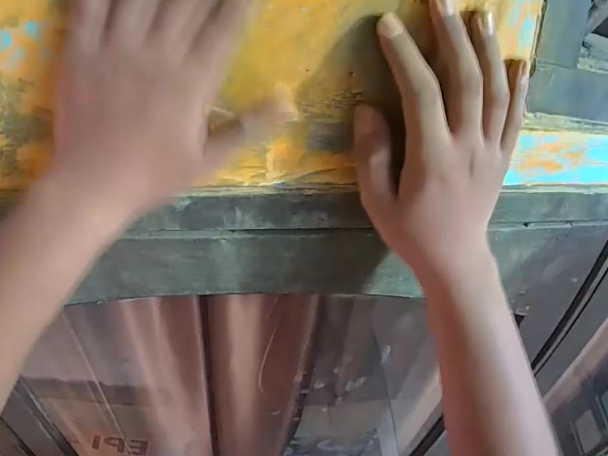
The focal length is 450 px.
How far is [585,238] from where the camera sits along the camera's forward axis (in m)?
0.387

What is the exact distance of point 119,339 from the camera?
657 millimetres

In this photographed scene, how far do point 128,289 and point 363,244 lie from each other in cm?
19.4

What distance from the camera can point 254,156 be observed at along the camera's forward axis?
274 mm

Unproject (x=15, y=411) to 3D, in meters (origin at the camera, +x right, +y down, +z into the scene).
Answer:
(-0.371, 0.254, 0.473)

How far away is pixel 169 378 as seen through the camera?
0.771m

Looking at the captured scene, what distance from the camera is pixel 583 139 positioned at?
29.9cm

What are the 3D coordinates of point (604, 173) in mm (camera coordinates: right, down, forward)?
(262, -43, 321)

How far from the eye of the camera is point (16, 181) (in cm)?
25.5

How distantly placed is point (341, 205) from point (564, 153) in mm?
184

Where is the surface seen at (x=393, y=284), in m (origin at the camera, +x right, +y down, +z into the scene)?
(0.079, 0.048, 0.384)

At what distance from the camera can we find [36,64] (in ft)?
0.689

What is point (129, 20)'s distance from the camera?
19.2cm

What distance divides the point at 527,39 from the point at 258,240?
0.777ft

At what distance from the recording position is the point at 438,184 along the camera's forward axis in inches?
9.82
